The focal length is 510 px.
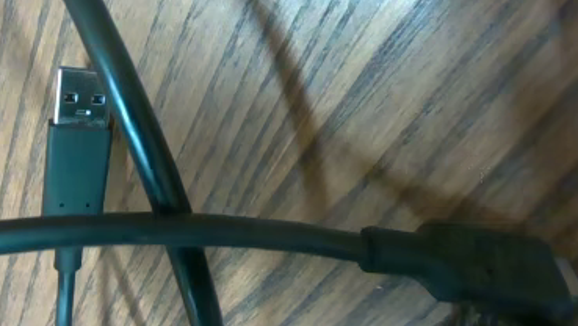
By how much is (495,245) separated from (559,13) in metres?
0.039

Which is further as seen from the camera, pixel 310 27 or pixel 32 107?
pixel 32 107

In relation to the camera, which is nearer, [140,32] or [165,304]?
[140,32]

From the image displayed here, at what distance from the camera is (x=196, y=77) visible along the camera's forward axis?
0.350 feet

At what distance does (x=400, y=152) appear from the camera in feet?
0.323

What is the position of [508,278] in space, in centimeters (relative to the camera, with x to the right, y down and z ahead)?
(3.5, 1.8, 8.8)

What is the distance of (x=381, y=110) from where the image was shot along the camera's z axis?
0.316 feet

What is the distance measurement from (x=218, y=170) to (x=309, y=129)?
0.024 m

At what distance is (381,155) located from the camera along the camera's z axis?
0.100 metres

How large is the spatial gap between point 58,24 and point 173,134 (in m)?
0.039

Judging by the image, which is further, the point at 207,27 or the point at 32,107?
the point at 32,107

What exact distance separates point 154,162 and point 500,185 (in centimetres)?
6.0

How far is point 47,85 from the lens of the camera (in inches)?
4.81

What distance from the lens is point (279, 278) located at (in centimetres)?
11.8

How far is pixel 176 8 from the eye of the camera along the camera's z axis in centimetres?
10.2

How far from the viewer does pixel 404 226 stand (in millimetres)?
103

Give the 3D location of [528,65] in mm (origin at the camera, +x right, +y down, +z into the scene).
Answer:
(38, -16, 86)

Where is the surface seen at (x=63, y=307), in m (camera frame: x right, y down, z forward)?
(-0.063, 0.041, 0.137)

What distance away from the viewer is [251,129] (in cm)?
10.7

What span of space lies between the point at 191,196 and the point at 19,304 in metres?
0.085

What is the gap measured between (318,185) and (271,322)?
38 mm
